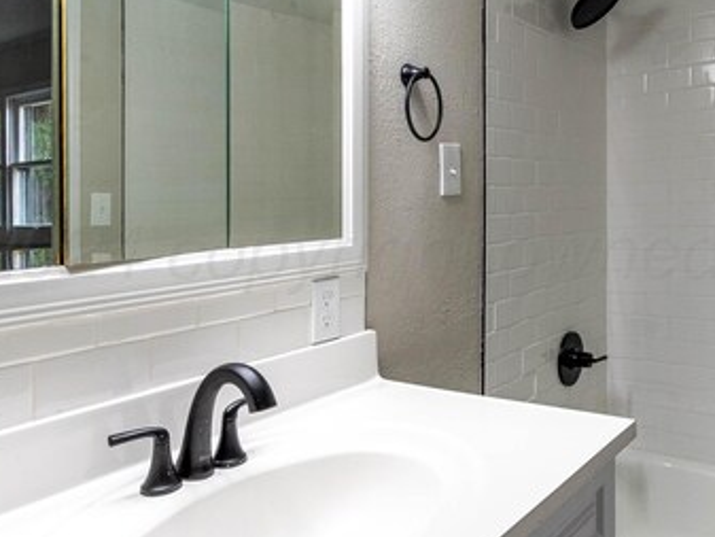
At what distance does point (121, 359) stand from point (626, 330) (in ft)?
6.26

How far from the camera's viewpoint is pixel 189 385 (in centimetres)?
111

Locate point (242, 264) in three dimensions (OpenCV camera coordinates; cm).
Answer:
(-19, -1, 120)

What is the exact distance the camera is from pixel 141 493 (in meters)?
0.96

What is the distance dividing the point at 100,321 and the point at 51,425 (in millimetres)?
154

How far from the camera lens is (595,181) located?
232 cm

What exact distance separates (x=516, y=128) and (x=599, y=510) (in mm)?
1235

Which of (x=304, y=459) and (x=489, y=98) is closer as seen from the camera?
(x=304, y=459)

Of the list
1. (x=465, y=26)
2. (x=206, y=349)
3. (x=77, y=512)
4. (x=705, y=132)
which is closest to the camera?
(x=77, y=512)

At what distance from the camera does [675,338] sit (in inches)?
88.7

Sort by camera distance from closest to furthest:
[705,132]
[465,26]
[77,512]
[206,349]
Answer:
[77,512] < [206,349] < [465,26] < [705,132]

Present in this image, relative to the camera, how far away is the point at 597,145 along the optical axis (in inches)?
92.0

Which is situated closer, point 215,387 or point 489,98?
point 215,387

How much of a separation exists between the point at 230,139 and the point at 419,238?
0.55 meters

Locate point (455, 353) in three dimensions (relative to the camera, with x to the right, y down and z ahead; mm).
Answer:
(264, 225, 1722)

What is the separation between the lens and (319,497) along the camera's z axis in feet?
3.48

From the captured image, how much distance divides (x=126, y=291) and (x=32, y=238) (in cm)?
14

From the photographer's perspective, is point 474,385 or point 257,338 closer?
point 257,338

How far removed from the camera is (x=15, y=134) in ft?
3.07

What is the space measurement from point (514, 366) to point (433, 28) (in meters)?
1.00

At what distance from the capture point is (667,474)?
214 centimetres

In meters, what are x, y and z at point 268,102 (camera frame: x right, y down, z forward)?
(-0.16, -0.31, 1.28)

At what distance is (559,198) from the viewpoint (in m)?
2.14
